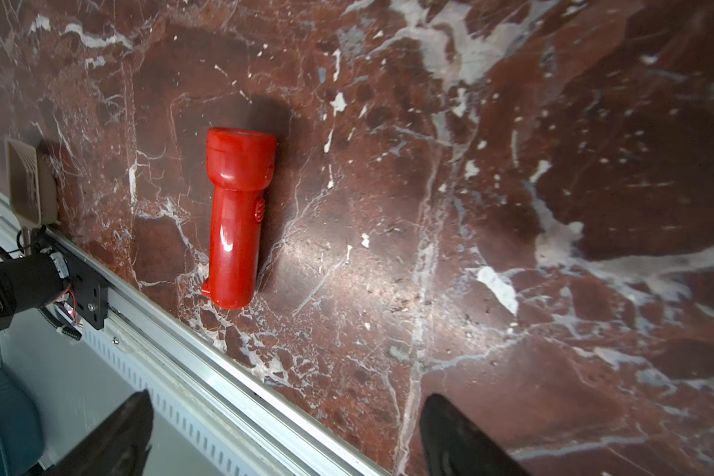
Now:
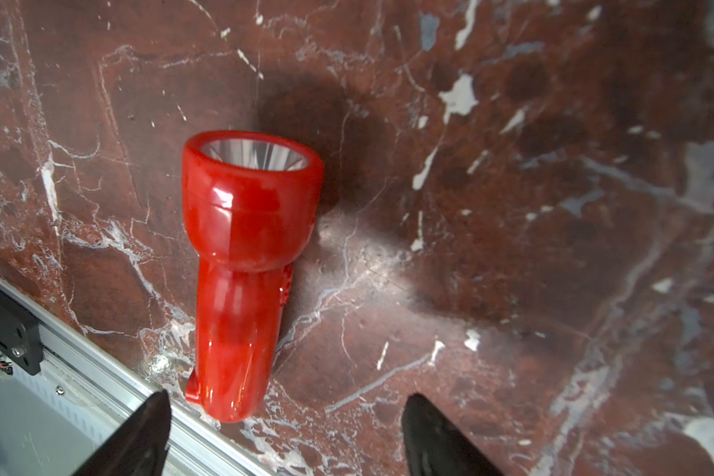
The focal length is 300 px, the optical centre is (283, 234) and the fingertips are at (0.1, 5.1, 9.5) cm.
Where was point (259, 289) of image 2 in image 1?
[244, 203]
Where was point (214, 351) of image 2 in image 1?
[220, 249]
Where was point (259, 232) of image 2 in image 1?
[243, 165]
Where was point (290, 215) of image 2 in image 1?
[255, 158]
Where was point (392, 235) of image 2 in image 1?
[318, 180]
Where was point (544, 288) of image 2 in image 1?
[393, 199]
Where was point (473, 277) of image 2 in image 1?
[359, 199]
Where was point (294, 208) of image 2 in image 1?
[256, 154]
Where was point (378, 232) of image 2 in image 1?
[311, 180]
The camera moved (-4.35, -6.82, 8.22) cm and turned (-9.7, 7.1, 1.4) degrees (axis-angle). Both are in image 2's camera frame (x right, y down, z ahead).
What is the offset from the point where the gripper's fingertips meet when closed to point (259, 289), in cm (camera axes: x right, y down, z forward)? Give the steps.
Match in image 1: (244, 203)
Lens distortion: small
Without the rotation = (244, 203) rotated by (9.7, -7.1, -1.4) degrees = (202, 150)
Disparity in y = 150 - 289 = -139 px
Pixels from centre = 150 - 234 = -84 px
Depth = (focal length * move down - pixels from centre * move ahead) / disparity = (300 * (-6.82) - (-84) * 8.22) / (-139) = (-2046 - (-690.48)) / (-139) = -1355.52 / (-139) = 9.8 cm
Right of the camera = (x - centre x) * depth / focal length = (259 - 283) * 9.8 / 300 = -0.8 cm
Down from the camera = (y - centre y) * depth / focal length = (289 - 234) * 9.8 / 300 = 1.8 cm
Offset = (right, down, depth) - fingertips = (-0.8, 1.8, 9.8) - (0.1, 5.1, 9.5) = (-0.9, -3.3, 0.3) cm
Between the fingers? no
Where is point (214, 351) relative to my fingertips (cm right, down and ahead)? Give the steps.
Match in image 1: (220, 249)
Lens distortion: small
Without the rotation = (220, 249) rotated by (9.7, -7.1, -1.4) degrees = (179, 200)
Disparity in y = 200 - 351 = -151 px
Pixels from centre = 200 - 234 = -34 px
Depth = (focal length * move down - pixels from centre * move ahead) / disparity = (300 * (-6.82) - (-34) * 8.22) / (-151) = (-2046 - (-279.48)) / (-151) = -1766.52 / (-151) = 11.7 cm
Right of the camera ≈ -2.7 cm
Down from the camera ≈ 4.3 cm
Offset = (right, down, depth) - fingertips = (-2.7, 4.3, 11.7) - (0.1, 5.1, 9.5) = (-2.8, -0.8, 2.2) cm
Between the fingers? no
